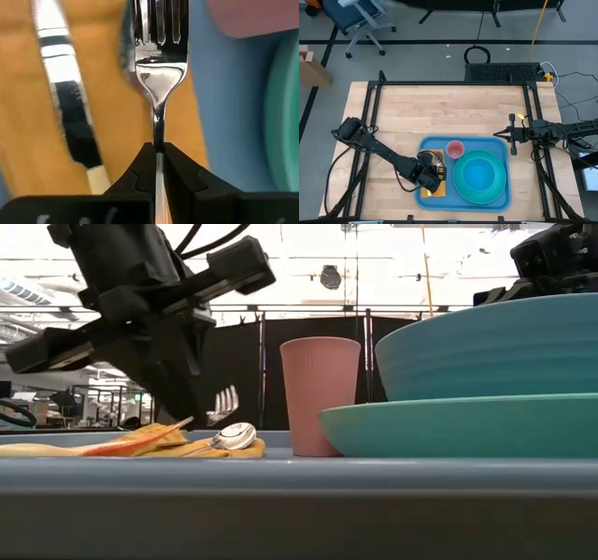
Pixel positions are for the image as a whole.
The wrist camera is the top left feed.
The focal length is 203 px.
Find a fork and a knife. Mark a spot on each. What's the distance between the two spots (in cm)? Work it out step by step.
Fork: at (158, 74), depth ≈ 10.0 cm
Knife: at (66, 99), depth ≈ 11.6 cm
Gap across the image ≈ 5.2 cm
Depth gap = 11.6 − 10.0 = 1.6 cm
Total distance = √(gap across the image² + depth gap²) = √(5.2² + 1.6²) = 5.4 cm
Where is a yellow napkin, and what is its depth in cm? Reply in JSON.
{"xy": [5, 93], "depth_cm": 10.5}
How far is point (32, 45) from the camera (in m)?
0.108
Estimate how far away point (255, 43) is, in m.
0.166
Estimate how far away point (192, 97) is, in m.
0.148
